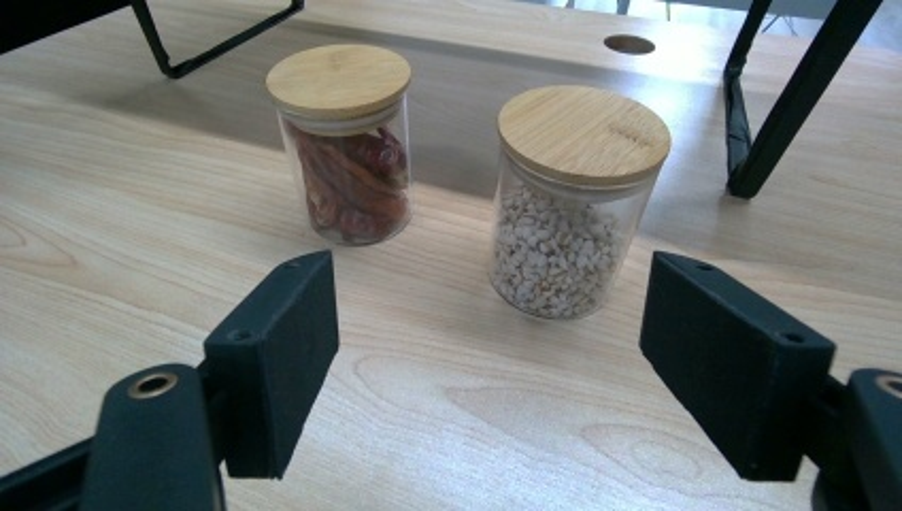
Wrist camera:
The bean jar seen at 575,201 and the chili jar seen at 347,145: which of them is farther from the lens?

The chili jar.

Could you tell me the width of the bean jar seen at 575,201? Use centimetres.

6.0 centimetres.

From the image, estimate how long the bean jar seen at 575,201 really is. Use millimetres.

103 millimetres.

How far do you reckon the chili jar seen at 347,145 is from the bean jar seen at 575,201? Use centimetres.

10.7 centimetres.

